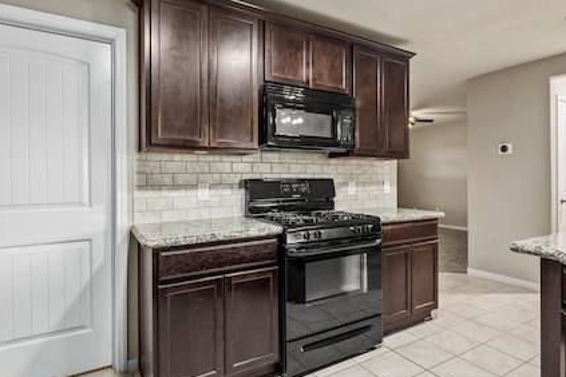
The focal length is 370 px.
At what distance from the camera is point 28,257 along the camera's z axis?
229 cm

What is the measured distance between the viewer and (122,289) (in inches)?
97.5

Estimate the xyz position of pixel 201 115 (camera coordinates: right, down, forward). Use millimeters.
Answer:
(-496, -459, 2348)

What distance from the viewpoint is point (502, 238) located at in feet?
13.5

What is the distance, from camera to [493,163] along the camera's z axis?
4190 mm

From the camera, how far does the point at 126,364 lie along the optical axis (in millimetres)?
2500

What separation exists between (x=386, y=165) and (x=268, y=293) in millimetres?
1915

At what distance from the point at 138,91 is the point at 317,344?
1.96 metres

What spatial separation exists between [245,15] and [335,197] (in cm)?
162

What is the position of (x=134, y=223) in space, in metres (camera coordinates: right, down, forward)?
(-0.93, 0.22, 2.48)

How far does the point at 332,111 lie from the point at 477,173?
8.43ft

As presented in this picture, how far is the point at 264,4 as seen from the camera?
2669 millimetres

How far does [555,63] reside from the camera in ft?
11.6

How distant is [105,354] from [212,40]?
6.83 ft

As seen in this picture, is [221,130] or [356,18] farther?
[356,18]

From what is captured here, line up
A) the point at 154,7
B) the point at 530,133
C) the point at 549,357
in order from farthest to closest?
the point at 530,133 → the point at 154,7 → the point at 549,357

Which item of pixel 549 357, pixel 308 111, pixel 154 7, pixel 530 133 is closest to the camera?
pixel 549 357

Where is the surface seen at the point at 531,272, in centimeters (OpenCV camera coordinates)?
(265, 89, 380)

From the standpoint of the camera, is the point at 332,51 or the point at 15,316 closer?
the point at 15,316

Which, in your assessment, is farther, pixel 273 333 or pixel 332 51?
pixel 332 51

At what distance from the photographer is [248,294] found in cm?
222

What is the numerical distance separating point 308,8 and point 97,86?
155 cm

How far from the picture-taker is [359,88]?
9.87 feet
